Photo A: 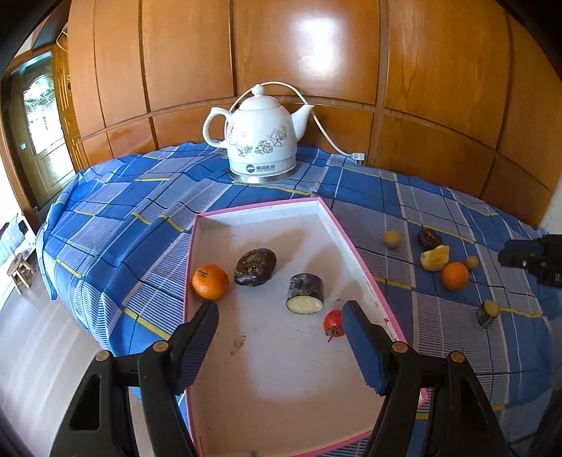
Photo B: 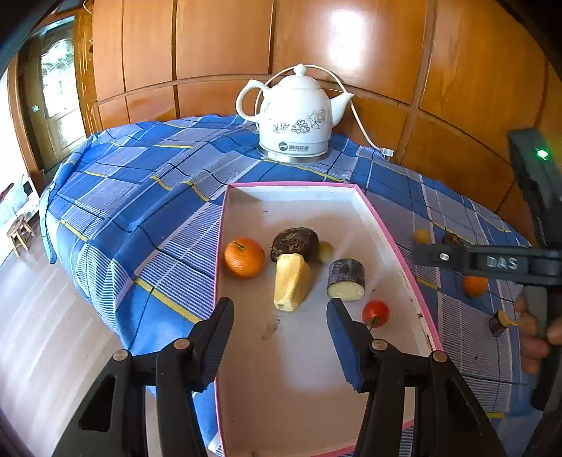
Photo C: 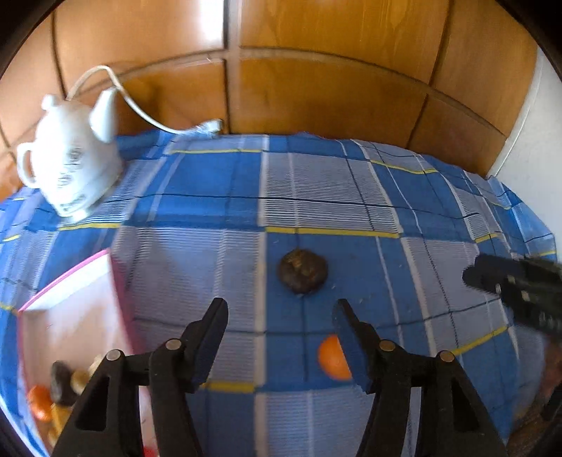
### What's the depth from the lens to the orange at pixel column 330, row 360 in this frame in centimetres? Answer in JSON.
{"value_cm": 13.5}

